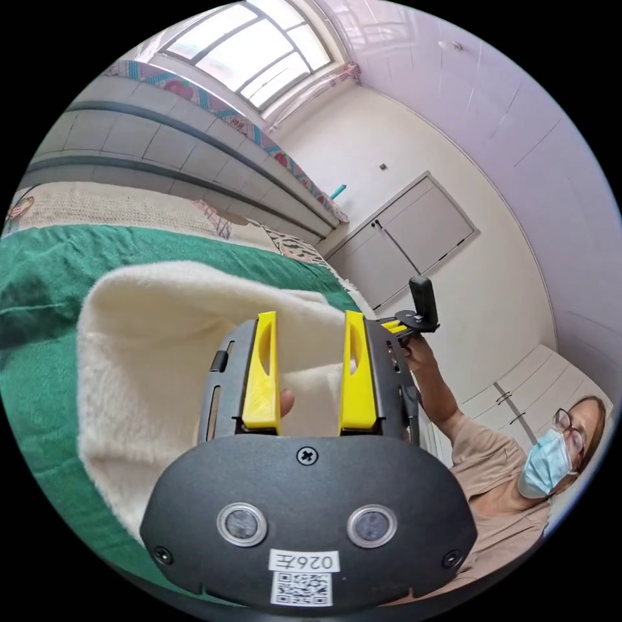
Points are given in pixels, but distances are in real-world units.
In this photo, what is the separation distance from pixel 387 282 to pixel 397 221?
0.980 meters

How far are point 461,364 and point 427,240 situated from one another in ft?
7.024

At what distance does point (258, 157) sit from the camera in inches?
36.51

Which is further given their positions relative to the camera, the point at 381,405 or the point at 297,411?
the point at 297,411

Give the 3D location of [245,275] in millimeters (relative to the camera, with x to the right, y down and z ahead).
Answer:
(-188, -116, 486)

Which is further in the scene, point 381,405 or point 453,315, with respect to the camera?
point 453,315

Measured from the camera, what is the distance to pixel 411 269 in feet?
8.213

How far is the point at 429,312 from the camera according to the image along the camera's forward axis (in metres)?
0.328

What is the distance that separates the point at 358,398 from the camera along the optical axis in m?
0.070

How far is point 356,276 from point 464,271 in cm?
176.2

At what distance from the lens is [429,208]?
7.068 ft

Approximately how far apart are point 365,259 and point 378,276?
33.4 centimetres

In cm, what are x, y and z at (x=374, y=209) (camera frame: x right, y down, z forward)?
(96.6, -166.8, 246.7)

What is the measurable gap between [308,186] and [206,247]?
1.561m

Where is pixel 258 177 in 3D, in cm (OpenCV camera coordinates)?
(-40.7, -103.9, 109.0)

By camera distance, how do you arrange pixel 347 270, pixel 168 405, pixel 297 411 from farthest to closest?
pixel 347 270, pixel 297 411, pixel 168 405

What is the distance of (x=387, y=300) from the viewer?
2.748 metres

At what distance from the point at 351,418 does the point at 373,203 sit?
313.4 cm

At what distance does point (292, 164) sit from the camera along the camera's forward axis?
1.149 m

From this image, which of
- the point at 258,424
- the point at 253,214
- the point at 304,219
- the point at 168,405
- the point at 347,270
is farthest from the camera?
the point at 347,270

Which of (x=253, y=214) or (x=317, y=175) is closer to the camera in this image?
(x=253, y=214)

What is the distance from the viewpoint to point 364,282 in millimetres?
2824

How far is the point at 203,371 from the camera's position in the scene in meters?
0.240
